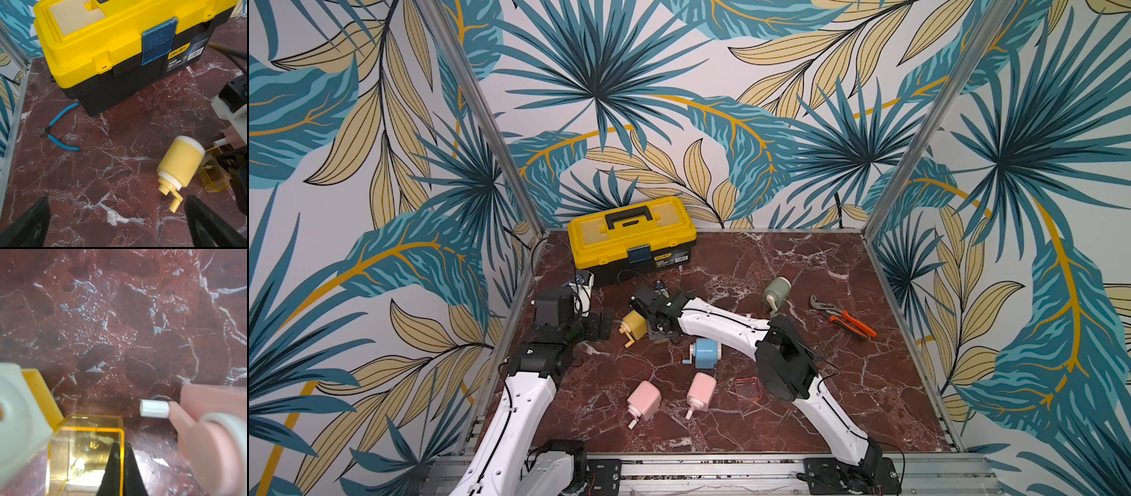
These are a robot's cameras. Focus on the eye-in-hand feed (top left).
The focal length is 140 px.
1. Looking at this photo, what's the depth of the yellow pencil sharpener at pixel <180, 162>?
~19.9 centimeters
2. In the left-right direction, how far is the yellow pencil sharpener at pixel <180, 162> from the fingers?
right: 9.0 centimeters
